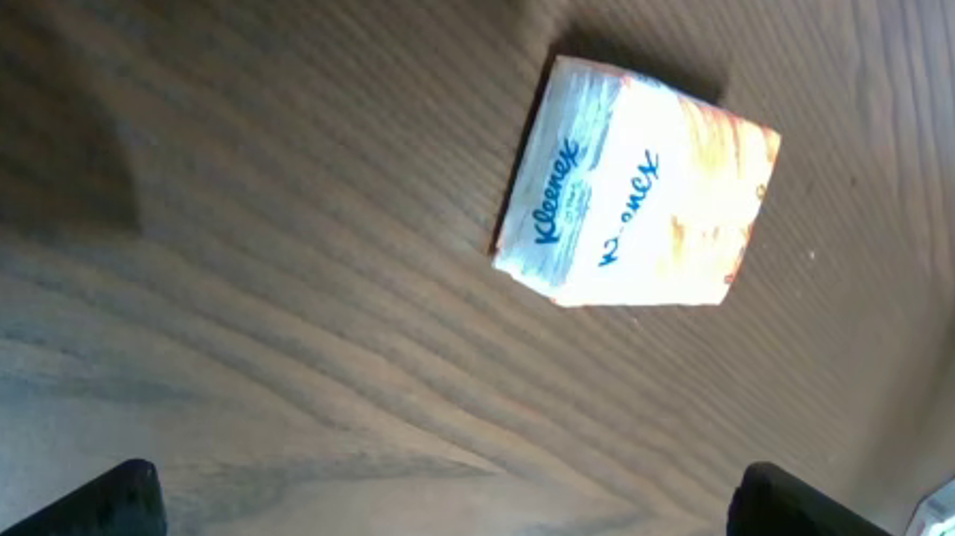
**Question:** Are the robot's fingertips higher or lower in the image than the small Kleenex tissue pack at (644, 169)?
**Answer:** lower

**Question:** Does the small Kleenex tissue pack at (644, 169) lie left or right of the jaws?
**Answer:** right

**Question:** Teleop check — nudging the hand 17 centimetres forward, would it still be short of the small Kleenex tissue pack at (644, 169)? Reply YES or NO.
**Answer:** NO

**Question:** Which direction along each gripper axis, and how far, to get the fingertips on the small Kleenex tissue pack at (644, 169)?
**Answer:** 4.6 centimetres to the right; 2.1 centimetres up; 7.7 centimetres forward

